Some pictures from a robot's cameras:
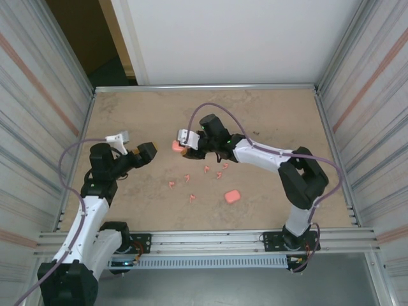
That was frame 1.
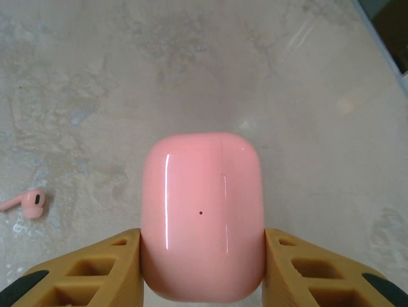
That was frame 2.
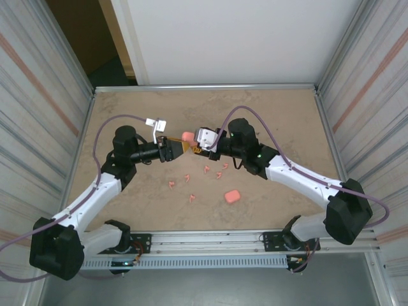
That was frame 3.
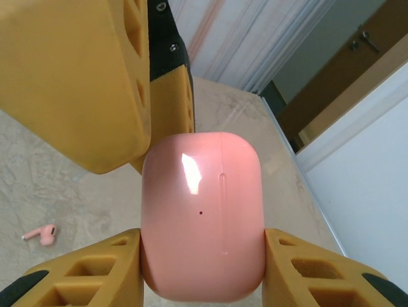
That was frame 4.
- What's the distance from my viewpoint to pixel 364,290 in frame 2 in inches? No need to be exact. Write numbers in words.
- Two inches.
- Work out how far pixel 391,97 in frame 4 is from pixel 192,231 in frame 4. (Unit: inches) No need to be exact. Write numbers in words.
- Twenty-six inches.
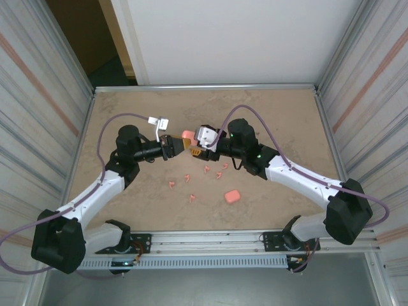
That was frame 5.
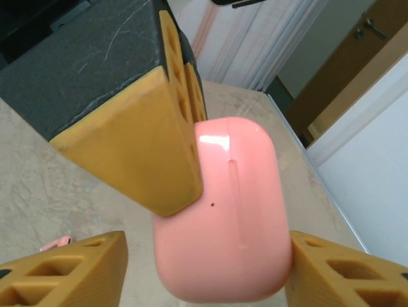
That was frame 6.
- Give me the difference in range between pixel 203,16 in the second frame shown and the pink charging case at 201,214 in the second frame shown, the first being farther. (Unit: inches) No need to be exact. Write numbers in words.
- Eleven inches.
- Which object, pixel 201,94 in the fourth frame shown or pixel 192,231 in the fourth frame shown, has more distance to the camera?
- Pixel 201,94 in the fourth frame shown.
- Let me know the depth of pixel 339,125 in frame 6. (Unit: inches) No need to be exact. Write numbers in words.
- Twenty-six inches.
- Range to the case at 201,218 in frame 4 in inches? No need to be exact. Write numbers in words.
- Three inches.
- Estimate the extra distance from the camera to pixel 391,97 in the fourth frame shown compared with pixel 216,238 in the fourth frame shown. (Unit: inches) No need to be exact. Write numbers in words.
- Nineteen inches.
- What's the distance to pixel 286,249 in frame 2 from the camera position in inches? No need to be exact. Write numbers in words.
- Three inches.
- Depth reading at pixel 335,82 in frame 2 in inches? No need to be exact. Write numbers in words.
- Fifteen inches.
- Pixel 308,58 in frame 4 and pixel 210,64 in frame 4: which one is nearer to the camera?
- Pixel 210,64 in frame 4.
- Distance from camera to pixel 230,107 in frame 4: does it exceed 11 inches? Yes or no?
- Yes.
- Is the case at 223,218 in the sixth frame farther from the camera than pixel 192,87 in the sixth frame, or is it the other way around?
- Pixel 192,87 in the sixth frame.
